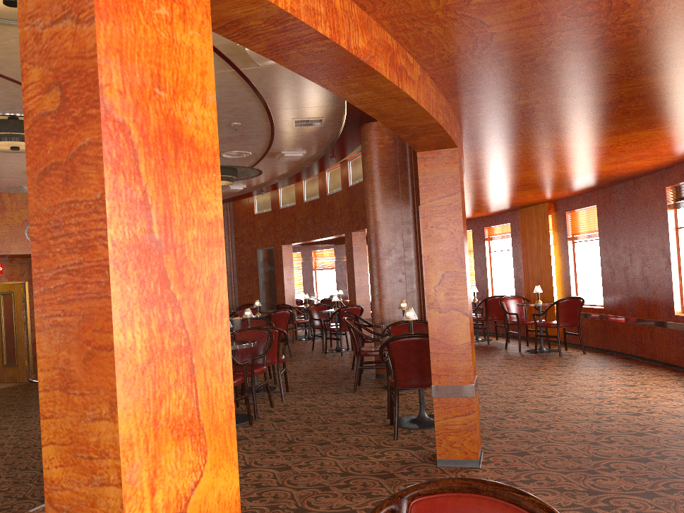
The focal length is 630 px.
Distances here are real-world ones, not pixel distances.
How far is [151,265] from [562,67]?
2575 mm

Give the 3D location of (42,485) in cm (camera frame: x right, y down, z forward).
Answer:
(-266, 203, 550)

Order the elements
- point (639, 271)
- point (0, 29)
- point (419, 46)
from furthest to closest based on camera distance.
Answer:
point (639, 271), point (0, 29), point (419, 46)

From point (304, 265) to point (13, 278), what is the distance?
19.1ft

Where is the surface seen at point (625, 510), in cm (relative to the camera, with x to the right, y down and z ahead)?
(143, 128, 314)

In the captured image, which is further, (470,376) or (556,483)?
(470,376)

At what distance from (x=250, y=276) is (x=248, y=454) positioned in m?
9.99

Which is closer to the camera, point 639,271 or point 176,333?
point 176,333

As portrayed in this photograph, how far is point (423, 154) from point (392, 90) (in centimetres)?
143

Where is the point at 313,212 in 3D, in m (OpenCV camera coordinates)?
(-0.56, -0.88, 12.37)

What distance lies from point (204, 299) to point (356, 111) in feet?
19.7

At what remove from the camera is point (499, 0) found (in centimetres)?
233

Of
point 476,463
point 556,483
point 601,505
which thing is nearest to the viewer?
point 601,505

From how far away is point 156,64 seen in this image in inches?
54.5

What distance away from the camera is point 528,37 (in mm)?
2726

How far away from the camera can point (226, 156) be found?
9474 mm

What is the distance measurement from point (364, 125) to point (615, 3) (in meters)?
5.46

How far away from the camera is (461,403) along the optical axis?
13.1 ft

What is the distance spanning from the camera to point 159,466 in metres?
1.30

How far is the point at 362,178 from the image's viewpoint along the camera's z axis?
10.4 metres

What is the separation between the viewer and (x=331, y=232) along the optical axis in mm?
11748

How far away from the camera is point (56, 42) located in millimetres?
1324

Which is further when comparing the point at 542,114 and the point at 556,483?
the point at 542,114
